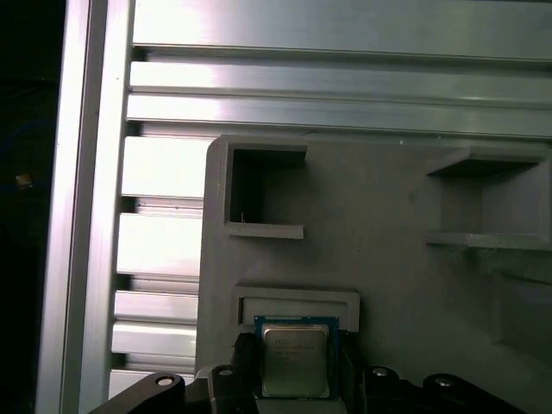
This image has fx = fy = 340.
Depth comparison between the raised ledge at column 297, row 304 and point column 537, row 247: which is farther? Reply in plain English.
The raised ledge at column 297, row 304 lies farther out.
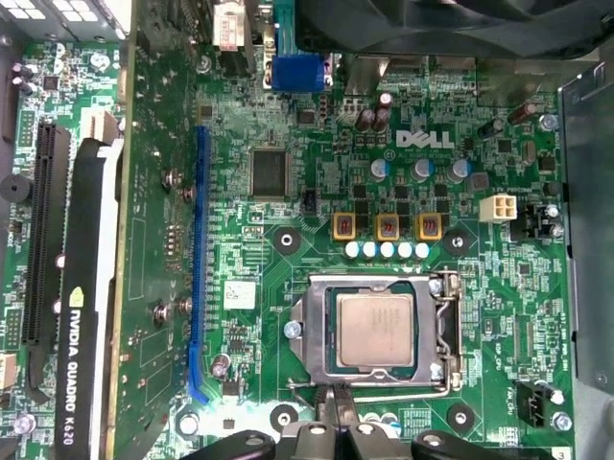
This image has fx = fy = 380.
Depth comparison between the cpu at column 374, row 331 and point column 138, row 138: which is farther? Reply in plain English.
The cpu at column 374, row 331 lies farther out.
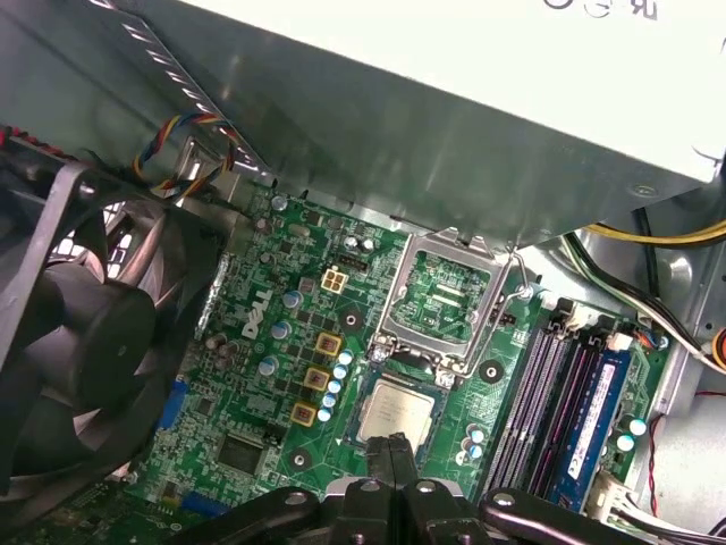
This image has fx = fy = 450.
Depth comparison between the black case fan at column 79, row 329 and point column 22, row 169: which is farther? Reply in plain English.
The black case fan at column 79, row 329 lies farther out.
